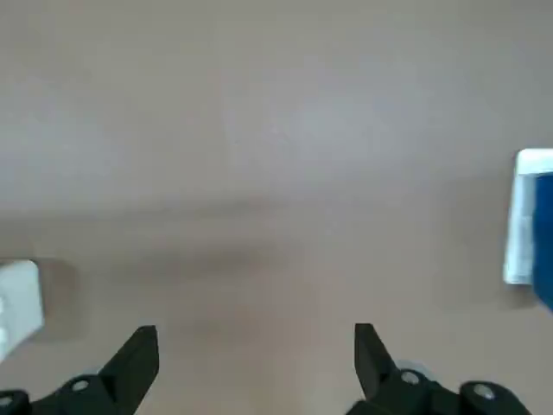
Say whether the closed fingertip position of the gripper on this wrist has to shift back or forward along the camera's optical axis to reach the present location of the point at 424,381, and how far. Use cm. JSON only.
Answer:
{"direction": "back", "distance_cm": 6.3}

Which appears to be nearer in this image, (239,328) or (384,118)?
(384,118)

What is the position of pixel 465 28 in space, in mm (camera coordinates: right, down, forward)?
(307, -295, 543)

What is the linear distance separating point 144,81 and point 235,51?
0.531 feet

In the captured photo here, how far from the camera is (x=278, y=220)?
594mm

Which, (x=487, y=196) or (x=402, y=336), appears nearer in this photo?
(x=487, y=196)

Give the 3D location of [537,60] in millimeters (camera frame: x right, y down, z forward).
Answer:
(427, -244, 548)

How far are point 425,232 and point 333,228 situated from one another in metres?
0.165

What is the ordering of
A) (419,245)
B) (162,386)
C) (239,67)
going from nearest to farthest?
(239,67) → (419,245) → (162,386)

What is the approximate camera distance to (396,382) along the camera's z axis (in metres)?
0.093

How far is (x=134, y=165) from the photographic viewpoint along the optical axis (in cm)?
58.3

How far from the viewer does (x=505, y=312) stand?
611 millimetres

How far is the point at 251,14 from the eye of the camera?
0.545m

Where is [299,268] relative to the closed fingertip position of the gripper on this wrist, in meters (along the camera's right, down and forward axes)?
(0.048, 0.053, 0.450)

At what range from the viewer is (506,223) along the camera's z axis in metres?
0.587

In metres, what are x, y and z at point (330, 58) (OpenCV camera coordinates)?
(0.088, -0.250, 0.553)

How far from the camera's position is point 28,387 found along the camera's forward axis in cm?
64.7

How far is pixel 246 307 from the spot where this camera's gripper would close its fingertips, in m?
0.482

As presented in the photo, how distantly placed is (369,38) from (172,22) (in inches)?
12.85

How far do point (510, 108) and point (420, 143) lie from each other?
0.160m

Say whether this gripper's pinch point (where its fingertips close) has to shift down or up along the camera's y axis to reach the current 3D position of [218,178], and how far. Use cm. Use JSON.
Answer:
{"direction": "up", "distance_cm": 10.8}

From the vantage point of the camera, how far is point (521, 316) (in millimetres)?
611

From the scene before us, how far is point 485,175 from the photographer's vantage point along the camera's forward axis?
576mm

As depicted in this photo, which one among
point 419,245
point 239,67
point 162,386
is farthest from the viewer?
point 162,386

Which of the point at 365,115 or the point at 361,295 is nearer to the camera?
the point at 365,115

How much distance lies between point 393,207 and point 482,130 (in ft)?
0.644

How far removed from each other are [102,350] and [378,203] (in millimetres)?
586
